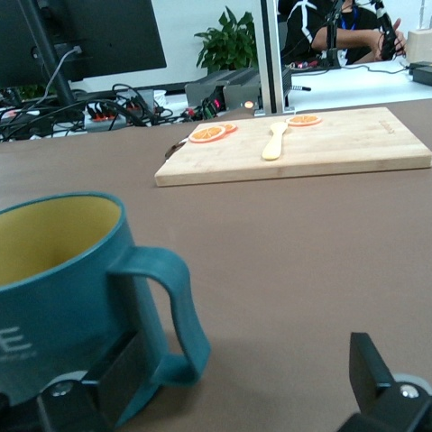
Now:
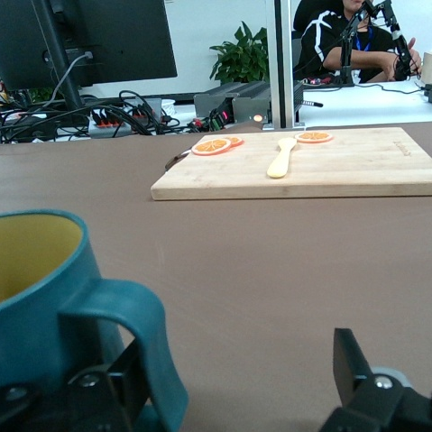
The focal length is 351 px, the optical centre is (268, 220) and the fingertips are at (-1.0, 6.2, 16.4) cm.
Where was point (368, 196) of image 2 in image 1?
[356, 172]
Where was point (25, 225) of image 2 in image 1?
[69, 205]
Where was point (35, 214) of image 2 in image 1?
[76, 196]
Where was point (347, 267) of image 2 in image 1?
[341, 236]
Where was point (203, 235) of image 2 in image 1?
[207, 215]
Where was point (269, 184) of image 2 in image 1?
[264, 166]
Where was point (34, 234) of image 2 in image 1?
[77, 212]
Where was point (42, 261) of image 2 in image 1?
[86, 234]
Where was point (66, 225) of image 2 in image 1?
[104, 203]
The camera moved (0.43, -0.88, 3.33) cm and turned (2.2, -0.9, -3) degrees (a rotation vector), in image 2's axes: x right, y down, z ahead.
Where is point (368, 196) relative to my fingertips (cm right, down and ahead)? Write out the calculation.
Same point in image 1: (356, 172)
Lens distortion: small
Without the rotation = (356, 172) rotated by (-2.2, 0.9, 3) degrees = (364, 190)
Parallax in y = 190 - 196 = -6 px, too small to triangulate
Estimated depth ≈ 37.4 cm
Right of the camera = (x - centre x) * depth / focal length = (368 - 268) * 37.4 / 351 = 10.7 cm
Down from the camera = (y - centre y) * depth / focal length = (196 - 220) * 37.4 / 351 = -2.6 cm
Offset = (right, down, depth) - fingertips = (10.7, -2.6, 37.4) - (-1.0, 6.2, 16.4) = (11.7, -8.8, 21.0) cm
Between the fingers? no
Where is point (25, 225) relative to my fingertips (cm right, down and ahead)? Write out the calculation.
Same point in image 1: (69, 205)
Lens distortion: small
Without the rotation = (69, 205) rotated by (-2.2, 0.9, 3) degrees = (77, 208)
Parallax in x = 77 - 25 = 52 px
Pixels from centre = 77 - 268 = -191 px
Depth = (focal length * move right - pixels from centre * move ahead) / parallax = (351 * 0.43 - (-191) * 3.33) / 52 = (150.93 - (-636.03)) / 52 = 786.96 / 52 = 15.1 cm
Right of the camera = (x - centre x) * depth / focal length = (25 - 268) * 15.1 / 351 = -10.5 cm
Down from the camera = (y - centre y) * depth / focal length = (225 - 220) * 15.1 / 351 = 0.2 cm
Offset = (right, down, depth) - fingertips = (-10.5, 0.2, 15.1) - (-1.0, 6.2, 16.4) = (-9.5, -6.0, -1.3) cm
Between the fingers? no
